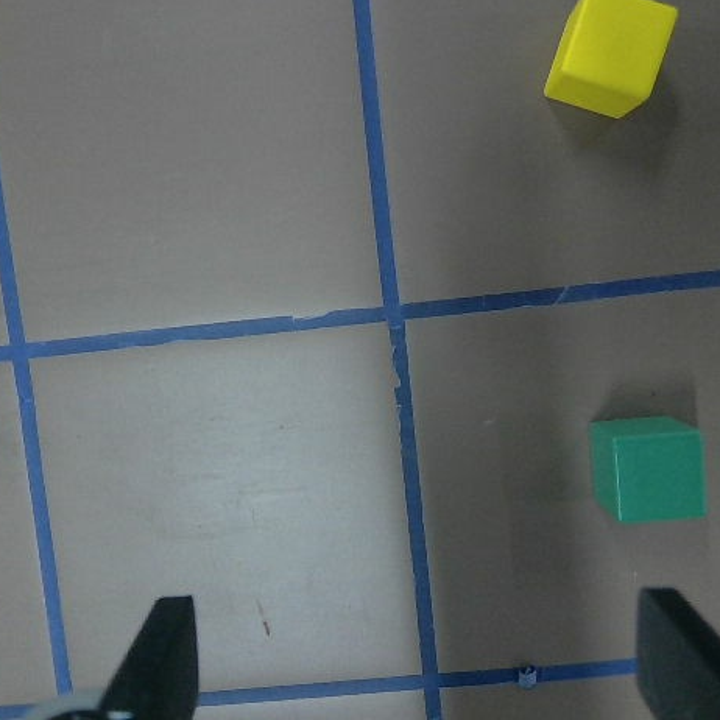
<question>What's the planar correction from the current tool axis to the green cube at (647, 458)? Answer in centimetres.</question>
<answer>Right 14.8 centimetres; down 3.1 centimetres</answer>
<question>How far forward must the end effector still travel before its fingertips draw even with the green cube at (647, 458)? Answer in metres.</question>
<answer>0.241 metres</answer>
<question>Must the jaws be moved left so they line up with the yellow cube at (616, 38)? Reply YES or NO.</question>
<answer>NO</answer>
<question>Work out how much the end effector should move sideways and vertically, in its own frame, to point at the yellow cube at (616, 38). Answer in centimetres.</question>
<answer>Right 12.5 centimetres; up 19.6 centimetres</answer>
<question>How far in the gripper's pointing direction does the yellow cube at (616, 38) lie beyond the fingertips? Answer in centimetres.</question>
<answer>24.9 centimetres</answer>
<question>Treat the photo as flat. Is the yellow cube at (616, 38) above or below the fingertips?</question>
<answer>Above</answer>
